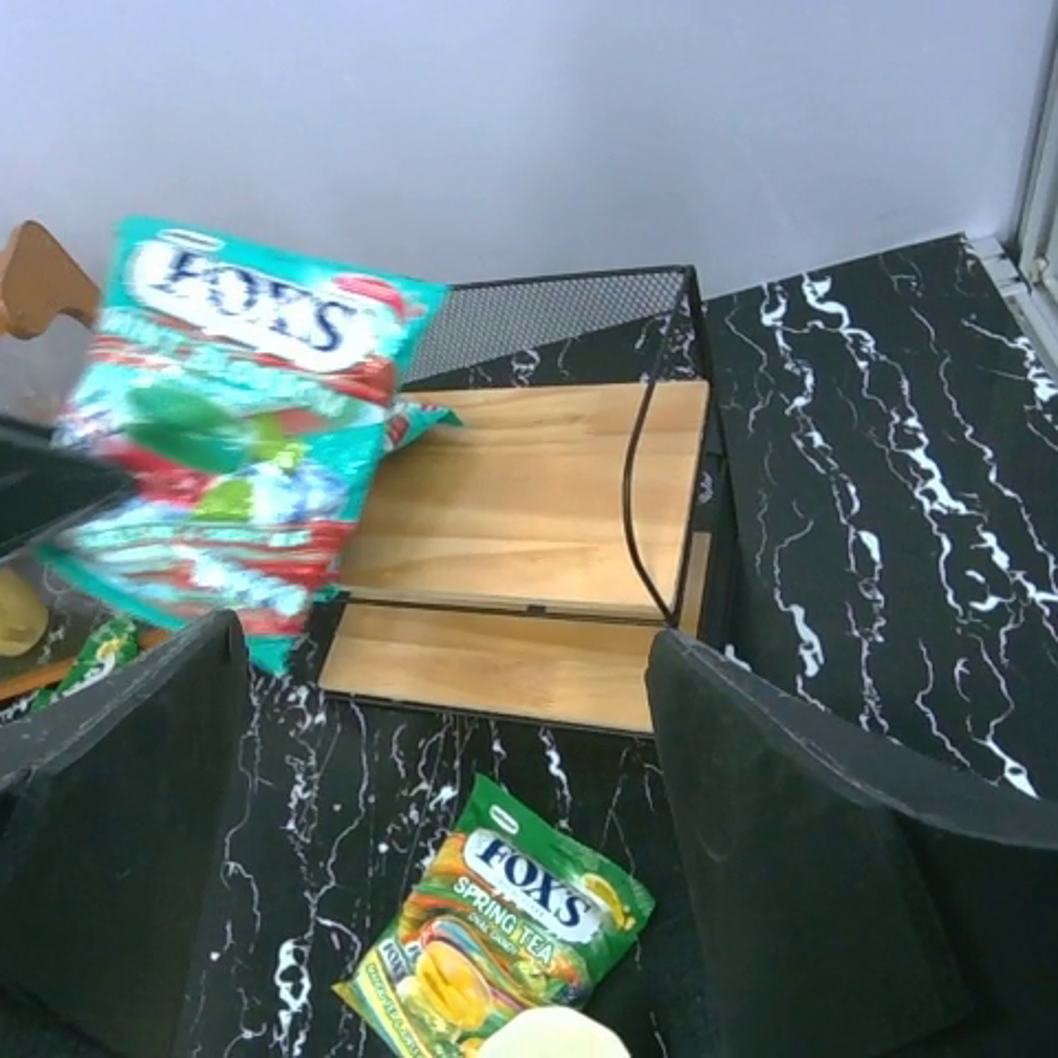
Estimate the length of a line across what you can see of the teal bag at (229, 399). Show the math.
Real size: about 15.0 cm
Edge pixels: (145, 621), (285, 252)
Apparent size = sqrt((285 - 145)^2 + (621 - 252)^2) = 395 px
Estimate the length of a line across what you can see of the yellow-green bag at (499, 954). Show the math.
Real size: about 11.2 cm
Edge pixels: (411, 895), (572, 1004)
Apparent size = sqrt((572 - 411)^2 + (1004 - 895)^2) = 194 px
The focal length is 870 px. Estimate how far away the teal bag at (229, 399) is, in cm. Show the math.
Distance from the camera = focal length * real size / apparent size = 870 * 15.0 / 395 = 33.0 cm
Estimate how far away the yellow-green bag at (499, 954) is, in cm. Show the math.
Distance from the camera = focal length * real size / apparent size = 870 * 11.2 / 194 = 50.2 cm
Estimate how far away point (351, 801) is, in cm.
61.1
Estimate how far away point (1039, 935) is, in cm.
5.1
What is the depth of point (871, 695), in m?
0.525
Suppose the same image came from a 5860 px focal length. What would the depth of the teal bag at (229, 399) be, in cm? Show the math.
Distance from the camera = focal length * real size / apparent size = 5860 * 15.0 / 395 = 222.5 cm
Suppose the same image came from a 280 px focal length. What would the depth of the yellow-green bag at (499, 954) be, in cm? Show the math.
Distance from the camera = focal length * real size / apparent size = 280 * 11.2 / 194 = 16.2 cm
